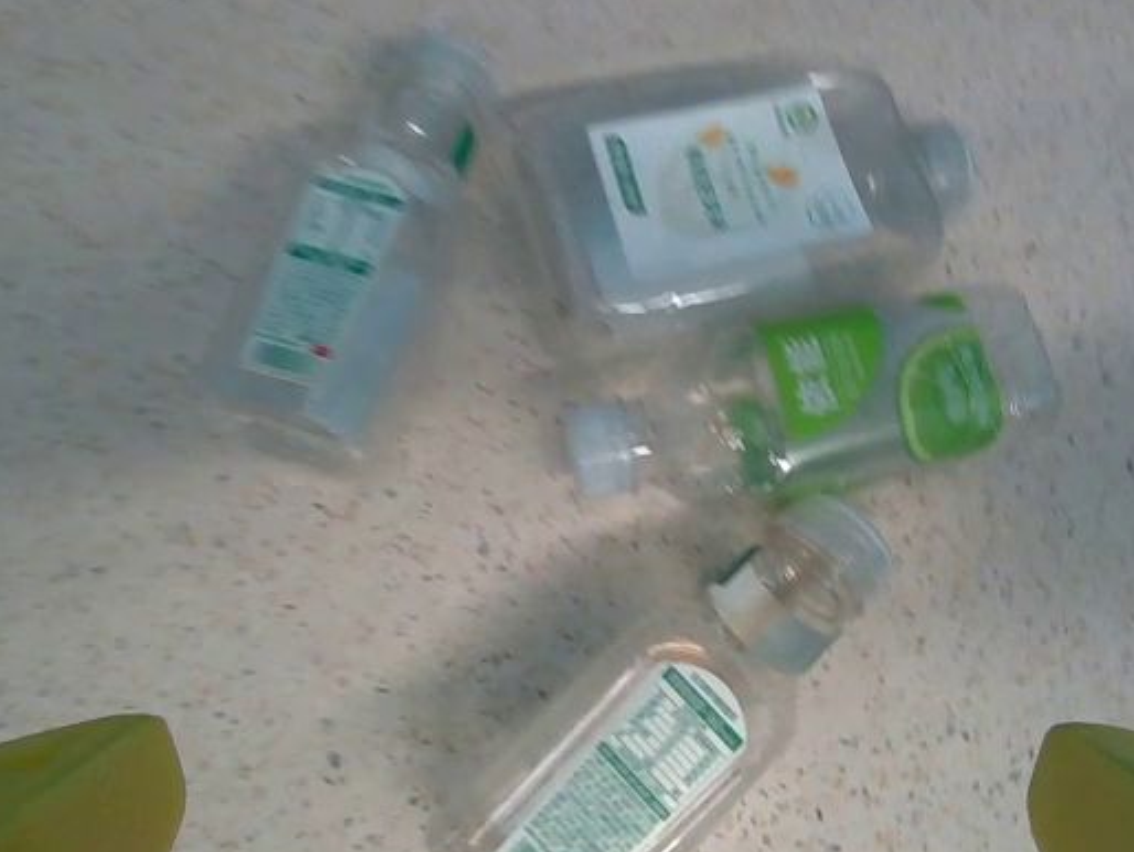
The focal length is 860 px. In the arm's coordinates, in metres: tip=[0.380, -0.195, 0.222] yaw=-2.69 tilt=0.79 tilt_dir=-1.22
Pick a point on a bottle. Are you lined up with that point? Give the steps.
Bottle: pixel (563, 831)
Going straight down, the gripper lands at: (548, 739)
Offset right in the image ~ 0.004 m
Offset up in the image ~ -0.023 m
Image right, in the arm's axes = (cos(yaw), sin(yaw)) = (cos(-2.69), sin(-2.69)) = (-0.900, -0.436)
Image up, in the arm's axes = (-sin(yaw), cos(yaw)) = (0.436, -0.900)
Move = offset right * image right + offset up * image up = 0.004 * (-0.900, -0.436) + (-0.023) * (0.436, -0.900) = (-0.014, 0.019) m
New position = tip + move = (0.380, -0.195) + (-0.014, 0.019) = (0.366, -0.176) m
Length of the move = sqrt((-0.014)**2 + 0.019**2) = 0.024 m
Lined up (within 0.02 m)? 0.024 >= 0.02, so no
